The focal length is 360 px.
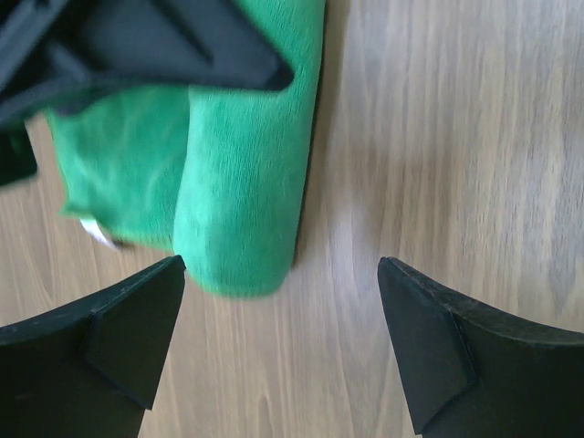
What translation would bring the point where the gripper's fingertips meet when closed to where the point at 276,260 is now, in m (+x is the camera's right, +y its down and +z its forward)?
(-0.003, 0.003, 0.035)

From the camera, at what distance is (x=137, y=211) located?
247mm

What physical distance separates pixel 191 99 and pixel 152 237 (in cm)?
10.6

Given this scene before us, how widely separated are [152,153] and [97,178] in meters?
0.053

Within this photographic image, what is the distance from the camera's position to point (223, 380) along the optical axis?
0.859 ft

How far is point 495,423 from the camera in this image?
0.227 ft

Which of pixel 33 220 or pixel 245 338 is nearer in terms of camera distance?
pixel 245 338

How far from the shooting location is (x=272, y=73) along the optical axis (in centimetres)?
16.0

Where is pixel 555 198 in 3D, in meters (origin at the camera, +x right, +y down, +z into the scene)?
(0.117, -0.012, 0.159)

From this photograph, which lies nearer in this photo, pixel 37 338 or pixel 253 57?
pixel 37 338

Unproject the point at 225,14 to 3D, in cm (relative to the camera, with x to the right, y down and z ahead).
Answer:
(-2.9, -8.9, 15.0)

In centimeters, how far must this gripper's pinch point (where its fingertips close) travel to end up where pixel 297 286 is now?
7.4

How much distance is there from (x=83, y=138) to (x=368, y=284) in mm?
214

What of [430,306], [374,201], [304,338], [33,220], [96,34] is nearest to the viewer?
[430,306]

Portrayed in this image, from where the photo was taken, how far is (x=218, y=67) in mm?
156

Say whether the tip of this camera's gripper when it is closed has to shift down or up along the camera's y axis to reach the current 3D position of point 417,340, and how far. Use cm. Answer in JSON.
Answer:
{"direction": "down", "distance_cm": 1.8}

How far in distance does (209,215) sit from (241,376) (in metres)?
0.138

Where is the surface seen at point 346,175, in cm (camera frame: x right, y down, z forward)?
(2.8, -2.6, 19.3)

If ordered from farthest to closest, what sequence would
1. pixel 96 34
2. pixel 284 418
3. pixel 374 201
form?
1. pixel 284 418
2. pixel 374 201
3. pixel 96 34

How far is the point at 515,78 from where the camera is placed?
0.507 ft

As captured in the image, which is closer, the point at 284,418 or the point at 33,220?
the point at 284,418

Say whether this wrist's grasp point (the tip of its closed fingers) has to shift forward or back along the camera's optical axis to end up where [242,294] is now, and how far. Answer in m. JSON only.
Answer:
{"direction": "forward", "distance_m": 0.026}

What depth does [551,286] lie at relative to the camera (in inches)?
6.56

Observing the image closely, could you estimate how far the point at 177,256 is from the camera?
14.9 cm

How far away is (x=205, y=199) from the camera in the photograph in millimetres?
174

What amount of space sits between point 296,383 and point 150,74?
0.201 metres
